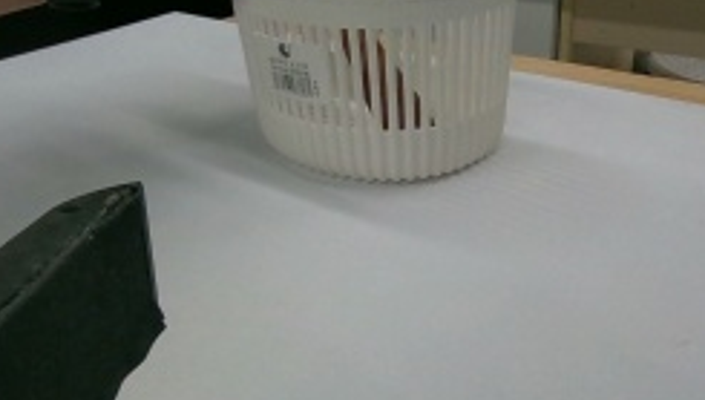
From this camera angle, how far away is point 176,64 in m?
0.531

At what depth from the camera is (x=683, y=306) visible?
0.227 metres

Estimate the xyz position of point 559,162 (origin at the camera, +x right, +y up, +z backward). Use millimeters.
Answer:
(113, 20, -331)

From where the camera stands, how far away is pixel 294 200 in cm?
31.8

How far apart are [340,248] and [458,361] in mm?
83

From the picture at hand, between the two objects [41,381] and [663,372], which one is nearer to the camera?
[41,381]

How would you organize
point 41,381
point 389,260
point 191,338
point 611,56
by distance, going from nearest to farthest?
point 41,381, point 191,338, point 389,260, point 611,56

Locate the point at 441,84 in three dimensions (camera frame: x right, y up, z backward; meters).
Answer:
(0.043, 0.056, -0.296)

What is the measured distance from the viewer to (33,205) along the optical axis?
332 mm

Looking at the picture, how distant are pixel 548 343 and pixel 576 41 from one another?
1404 millimetres

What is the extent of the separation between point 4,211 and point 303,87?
0.168m

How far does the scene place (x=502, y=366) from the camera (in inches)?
8.29

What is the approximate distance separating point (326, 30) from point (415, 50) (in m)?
0.042

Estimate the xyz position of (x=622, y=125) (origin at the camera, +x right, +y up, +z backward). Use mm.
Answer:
(164, 45, -366)

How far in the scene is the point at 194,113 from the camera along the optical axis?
1.419ft

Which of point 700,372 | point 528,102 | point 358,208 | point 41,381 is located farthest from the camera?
point 528,102

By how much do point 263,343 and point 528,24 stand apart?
142.6cm

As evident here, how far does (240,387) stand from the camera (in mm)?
213

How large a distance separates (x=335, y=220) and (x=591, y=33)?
133.5 cm

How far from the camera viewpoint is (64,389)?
0.073 meters

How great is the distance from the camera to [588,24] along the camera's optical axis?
1426 millimetres

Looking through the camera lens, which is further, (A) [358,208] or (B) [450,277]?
(A) [358,208]

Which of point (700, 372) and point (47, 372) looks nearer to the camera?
point (47, 372)
